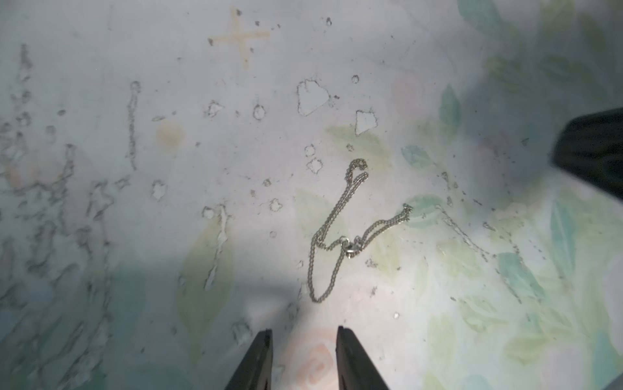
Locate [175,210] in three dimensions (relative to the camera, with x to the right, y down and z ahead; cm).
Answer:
(-6.2, 0.1, 10.5)

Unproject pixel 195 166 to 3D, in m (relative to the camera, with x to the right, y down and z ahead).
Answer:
(-0.054, -0.020, 0.109)

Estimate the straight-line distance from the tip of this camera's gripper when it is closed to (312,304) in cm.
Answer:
2.2

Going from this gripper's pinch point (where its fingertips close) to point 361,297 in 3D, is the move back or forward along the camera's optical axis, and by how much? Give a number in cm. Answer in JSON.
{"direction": "forward", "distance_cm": 2.8}

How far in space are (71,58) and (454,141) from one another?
213 mm

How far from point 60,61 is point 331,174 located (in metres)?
0.136

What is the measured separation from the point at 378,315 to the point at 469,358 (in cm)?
7.0

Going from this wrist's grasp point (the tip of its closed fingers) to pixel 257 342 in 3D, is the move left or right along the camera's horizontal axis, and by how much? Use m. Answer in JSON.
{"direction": "left", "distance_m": 0.018}

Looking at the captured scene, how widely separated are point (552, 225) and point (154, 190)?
26.1cm

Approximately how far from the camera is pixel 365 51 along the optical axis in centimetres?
13.4

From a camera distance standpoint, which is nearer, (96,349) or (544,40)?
(96,349)

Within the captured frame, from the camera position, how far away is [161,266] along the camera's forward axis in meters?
0.103

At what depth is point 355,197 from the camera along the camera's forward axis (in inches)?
4.99

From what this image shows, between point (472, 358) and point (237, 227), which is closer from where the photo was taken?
point (237, 227)

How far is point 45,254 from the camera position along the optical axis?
93 millimetres

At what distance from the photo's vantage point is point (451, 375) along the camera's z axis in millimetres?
134

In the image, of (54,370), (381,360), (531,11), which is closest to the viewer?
(54,370)

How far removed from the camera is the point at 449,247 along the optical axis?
139 millimetres

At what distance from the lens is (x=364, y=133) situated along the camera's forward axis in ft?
0.428

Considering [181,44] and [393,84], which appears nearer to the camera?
[181,44]

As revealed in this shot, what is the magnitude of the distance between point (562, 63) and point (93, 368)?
34.9cm

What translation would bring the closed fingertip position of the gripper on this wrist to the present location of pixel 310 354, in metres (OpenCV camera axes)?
(0.003, 0.021, 0.020)

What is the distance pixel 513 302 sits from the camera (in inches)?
5.84

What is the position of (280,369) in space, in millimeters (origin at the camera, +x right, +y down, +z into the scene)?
(-12, 76, 111)

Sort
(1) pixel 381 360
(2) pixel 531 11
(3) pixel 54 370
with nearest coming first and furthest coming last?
1. (3) pixel 54 370
2. (1) pixel 381 360
3. (2) pixel 531 11

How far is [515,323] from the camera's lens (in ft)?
0.484

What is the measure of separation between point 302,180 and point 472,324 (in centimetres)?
13.9
